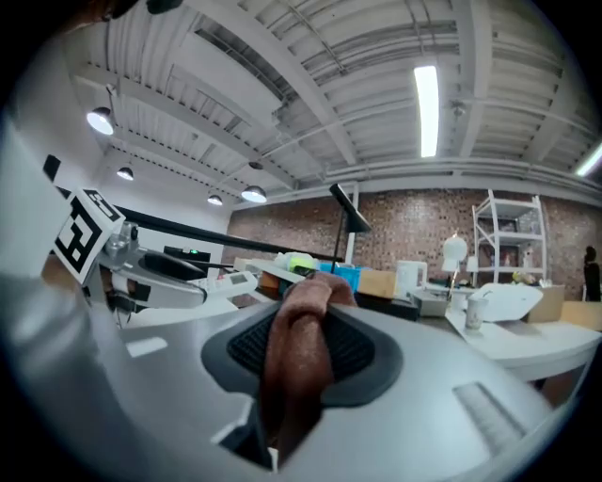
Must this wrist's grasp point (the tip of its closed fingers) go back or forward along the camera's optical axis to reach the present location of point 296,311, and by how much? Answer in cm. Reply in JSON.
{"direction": "back", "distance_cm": 2.5}

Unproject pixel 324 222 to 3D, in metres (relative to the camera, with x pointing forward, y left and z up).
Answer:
(3.097, -0.502, 0.284)

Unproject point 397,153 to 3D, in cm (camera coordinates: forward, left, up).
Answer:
(208.0, -172.0, 147.4)

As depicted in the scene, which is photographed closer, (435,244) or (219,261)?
(435,244)

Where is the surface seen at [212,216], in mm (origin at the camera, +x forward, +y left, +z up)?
(5362, 3780, 815)

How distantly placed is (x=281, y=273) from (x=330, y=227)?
2.55 meters

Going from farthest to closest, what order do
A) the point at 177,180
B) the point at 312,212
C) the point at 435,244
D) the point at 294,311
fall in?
the point at 177,180
the point at 312,212
the point at 435,244
the point at 294,311

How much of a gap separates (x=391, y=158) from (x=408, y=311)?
114.71 inches

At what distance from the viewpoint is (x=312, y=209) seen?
3400mm

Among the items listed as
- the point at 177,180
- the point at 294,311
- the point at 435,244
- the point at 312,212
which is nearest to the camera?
the point at 294,311

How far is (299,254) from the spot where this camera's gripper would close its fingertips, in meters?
0.62

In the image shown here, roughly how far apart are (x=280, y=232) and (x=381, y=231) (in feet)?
8.37

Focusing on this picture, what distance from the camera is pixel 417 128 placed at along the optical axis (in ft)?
4.73

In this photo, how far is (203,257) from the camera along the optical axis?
17.695ft

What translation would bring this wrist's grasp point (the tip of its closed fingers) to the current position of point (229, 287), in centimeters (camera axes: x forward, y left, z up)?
(6.3, 8.8, -1.6)

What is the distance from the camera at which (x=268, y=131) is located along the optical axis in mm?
2235

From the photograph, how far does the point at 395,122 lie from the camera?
1516 millimetres

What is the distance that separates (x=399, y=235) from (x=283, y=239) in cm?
270.7

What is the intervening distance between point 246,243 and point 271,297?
67.0 cm

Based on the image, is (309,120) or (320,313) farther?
(309,120)

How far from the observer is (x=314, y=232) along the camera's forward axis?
10.558 feet

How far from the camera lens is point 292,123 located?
6.510 ft

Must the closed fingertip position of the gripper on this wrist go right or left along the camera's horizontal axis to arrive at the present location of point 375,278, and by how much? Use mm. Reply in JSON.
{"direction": "right", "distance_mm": 237}

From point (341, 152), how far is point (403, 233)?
5.586 ft

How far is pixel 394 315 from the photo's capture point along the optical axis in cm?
32.0

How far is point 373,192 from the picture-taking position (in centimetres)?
253.2

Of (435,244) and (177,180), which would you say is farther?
(177,180)
